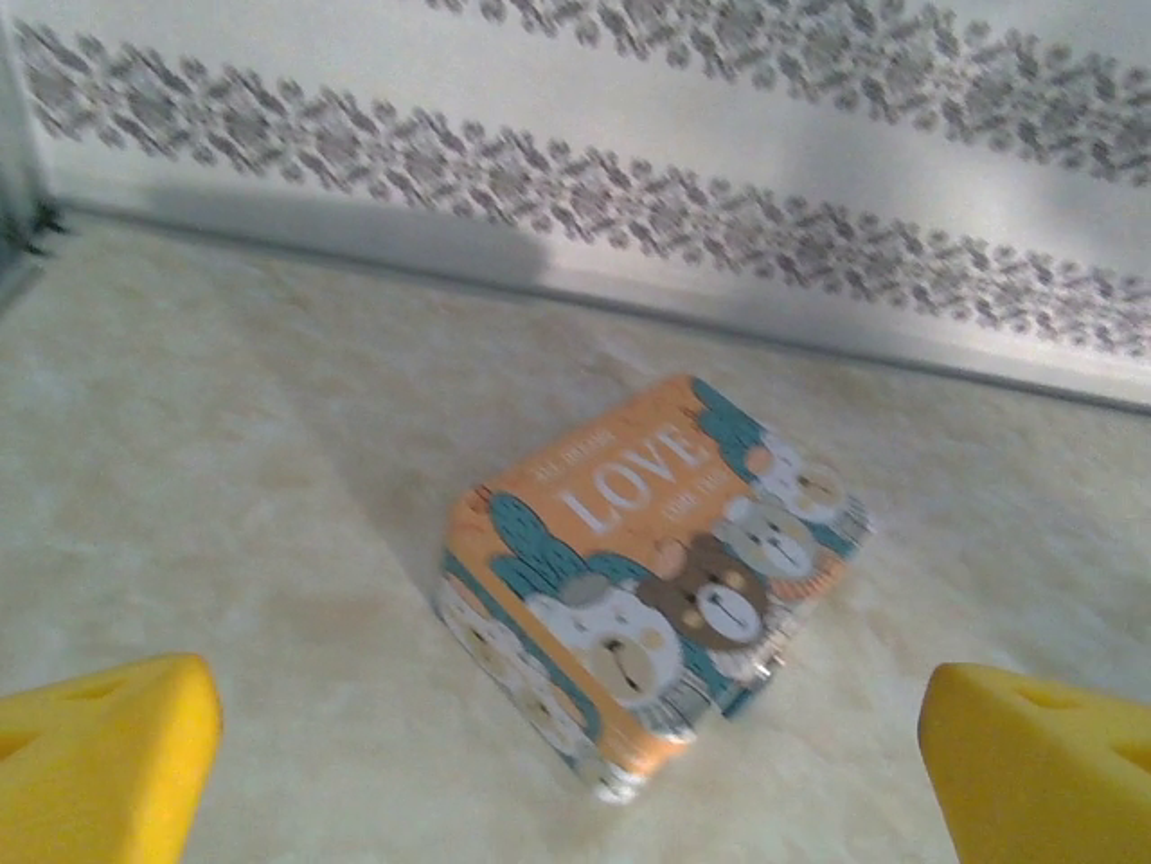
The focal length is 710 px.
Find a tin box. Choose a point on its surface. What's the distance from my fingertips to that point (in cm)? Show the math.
Where the fingertips would meet: pixel (569, 696), depth ≈ 9.4 cm
Tin box: pixel (657, 567), depth ≈ 29.1 cm
Ahead = object depth - fingertip depth = 29.1 - 9.4 = 19.7 cm
Right of the fingertips ≈ 3.8 cm
Down from the fingertips ≈ 1.9 cm
Distance = √(ahead² + right² + down²) = √(19.7² + 3.8² + 1.9²) = 20.2 cm
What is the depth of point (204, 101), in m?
0.462
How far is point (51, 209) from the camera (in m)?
0.499
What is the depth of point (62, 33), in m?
0.433
